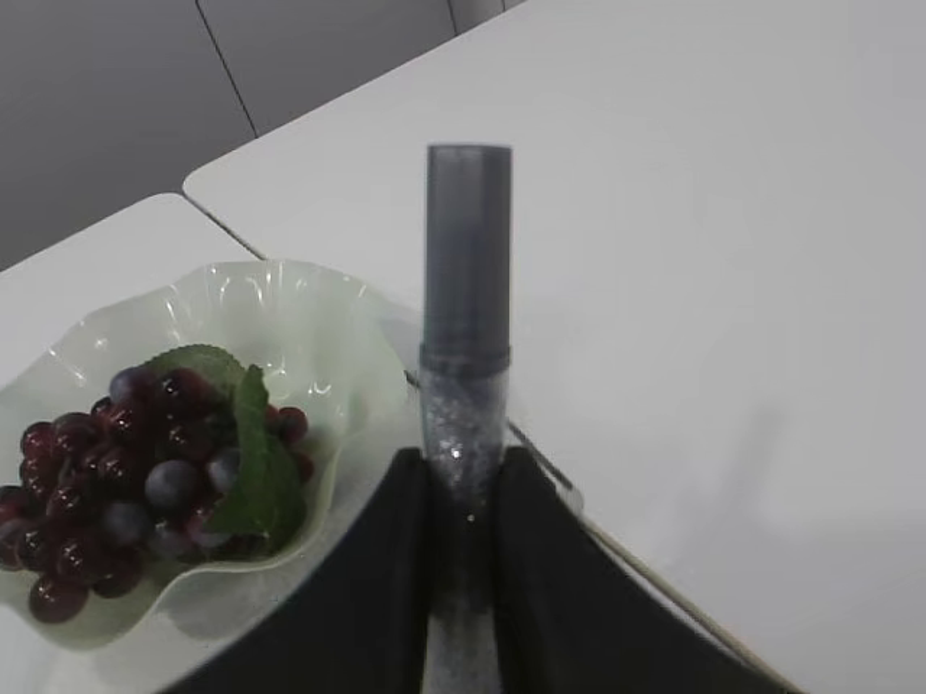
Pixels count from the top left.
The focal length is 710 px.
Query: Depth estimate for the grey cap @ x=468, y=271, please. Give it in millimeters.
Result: 102 millimeters
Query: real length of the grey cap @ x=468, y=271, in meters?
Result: 0.033 meters
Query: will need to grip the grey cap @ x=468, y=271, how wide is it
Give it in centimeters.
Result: 1.2 centimeters
